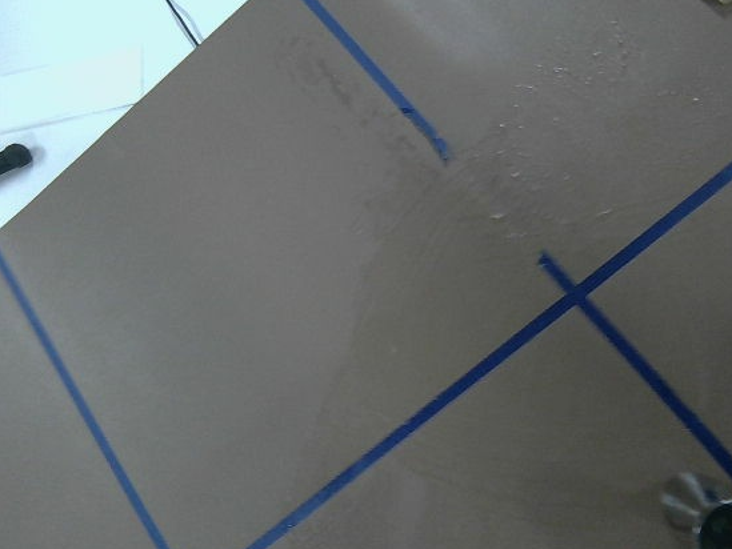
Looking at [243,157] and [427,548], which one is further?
[243,157]

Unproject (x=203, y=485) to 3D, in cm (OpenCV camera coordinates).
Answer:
(-11.9, 15.5, 45.5)

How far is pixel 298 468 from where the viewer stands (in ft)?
1.472

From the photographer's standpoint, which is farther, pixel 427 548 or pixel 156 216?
pixel 156 216

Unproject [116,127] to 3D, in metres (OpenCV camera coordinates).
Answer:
(-0.190, -0.112, 0.482)

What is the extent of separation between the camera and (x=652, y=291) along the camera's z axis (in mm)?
431

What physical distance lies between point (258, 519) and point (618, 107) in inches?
15.55

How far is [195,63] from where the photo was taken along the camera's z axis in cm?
47.8

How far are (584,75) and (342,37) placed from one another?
0.180 metres

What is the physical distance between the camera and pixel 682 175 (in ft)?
1.425

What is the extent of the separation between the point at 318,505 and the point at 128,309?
202 mm

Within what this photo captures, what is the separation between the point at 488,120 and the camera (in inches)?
17.78

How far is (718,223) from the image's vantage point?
42.9 centimetres

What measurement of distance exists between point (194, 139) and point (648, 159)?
33.3 centimetres

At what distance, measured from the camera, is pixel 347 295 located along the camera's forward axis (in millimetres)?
454

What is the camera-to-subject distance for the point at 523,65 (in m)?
0.452

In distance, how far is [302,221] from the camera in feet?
1.512

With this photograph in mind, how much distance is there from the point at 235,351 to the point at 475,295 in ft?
0.593

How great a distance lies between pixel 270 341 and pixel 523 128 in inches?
9.49

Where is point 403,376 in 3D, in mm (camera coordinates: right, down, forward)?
(27, 74, 445)

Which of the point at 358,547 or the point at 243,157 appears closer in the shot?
the point at 358,547
